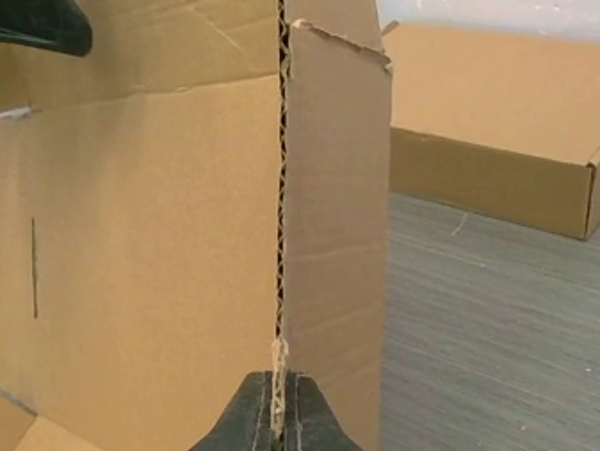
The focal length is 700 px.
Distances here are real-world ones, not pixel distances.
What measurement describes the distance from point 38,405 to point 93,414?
0.192ft

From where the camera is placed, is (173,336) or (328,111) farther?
(173,336)

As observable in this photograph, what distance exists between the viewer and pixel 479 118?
0.530 m

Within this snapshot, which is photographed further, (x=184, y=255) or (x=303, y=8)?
(x=184, y=255)

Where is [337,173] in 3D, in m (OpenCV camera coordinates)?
(0.009, -0.013, 0.179)

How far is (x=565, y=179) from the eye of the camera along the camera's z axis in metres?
0.471

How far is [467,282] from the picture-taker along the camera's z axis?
0.473 meters

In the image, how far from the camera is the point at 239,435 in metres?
0.103

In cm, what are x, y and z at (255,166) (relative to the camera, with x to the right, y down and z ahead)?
(-1.5, -2.0, 24.4)

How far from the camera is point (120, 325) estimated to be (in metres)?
0.312

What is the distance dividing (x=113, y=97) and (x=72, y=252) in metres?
0.081

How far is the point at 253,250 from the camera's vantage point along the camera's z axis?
249 millimetres

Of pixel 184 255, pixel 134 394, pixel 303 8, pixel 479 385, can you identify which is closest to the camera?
pixel 303 8

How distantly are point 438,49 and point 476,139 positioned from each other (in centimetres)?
16.7

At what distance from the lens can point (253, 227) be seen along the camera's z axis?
0.248 m

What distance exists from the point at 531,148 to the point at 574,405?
18.4 cm

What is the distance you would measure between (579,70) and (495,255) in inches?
7.05

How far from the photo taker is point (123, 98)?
11.39 inches

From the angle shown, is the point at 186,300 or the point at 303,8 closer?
the point at 303,8

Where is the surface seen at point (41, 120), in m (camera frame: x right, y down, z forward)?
(-0.123, -0.049, 0.336)

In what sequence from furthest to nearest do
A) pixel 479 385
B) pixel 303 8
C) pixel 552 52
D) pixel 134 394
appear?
pixel 552 52, pixel 479 385, pixel 134 394, pixel 303 8

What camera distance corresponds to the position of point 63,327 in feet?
1.138

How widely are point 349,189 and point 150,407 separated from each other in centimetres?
17.2
